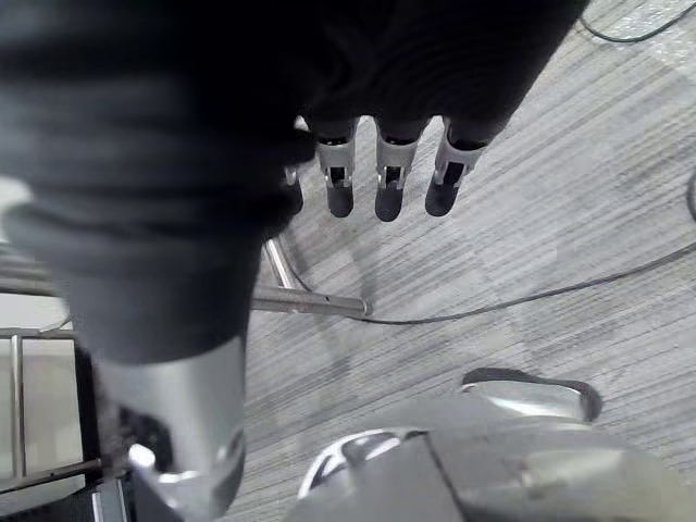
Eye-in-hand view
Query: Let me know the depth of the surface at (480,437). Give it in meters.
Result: 0.198 meters
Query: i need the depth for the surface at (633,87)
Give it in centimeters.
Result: 49.3 centimeters
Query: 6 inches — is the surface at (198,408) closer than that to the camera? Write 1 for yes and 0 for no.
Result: 1
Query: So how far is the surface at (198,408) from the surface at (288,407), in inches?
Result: 26.6 inches
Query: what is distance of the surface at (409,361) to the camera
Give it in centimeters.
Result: 58.5 centimeters
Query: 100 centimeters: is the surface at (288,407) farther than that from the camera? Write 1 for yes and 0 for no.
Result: 0
